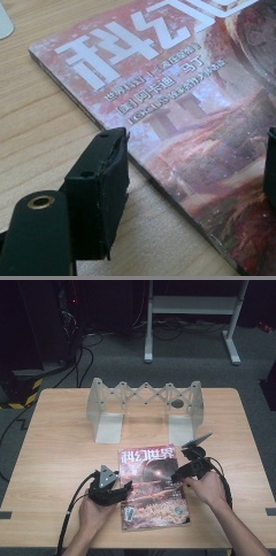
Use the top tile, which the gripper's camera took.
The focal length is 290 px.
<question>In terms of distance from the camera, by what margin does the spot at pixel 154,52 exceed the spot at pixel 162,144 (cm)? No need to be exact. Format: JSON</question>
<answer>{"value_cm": 4}</answer>
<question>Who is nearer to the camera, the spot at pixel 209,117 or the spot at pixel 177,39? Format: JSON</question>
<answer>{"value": "spot at pixel 209,117"}</answer>
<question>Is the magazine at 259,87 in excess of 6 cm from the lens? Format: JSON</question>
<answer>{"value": true}</answer>
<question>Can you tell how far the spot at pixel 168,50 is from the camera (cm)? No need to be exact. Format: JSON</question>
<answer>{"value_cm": 16}</answer>
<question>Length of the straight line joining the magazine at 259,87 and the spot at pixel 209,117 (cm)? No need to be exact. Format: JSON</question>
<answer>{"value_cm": 3}</answer>
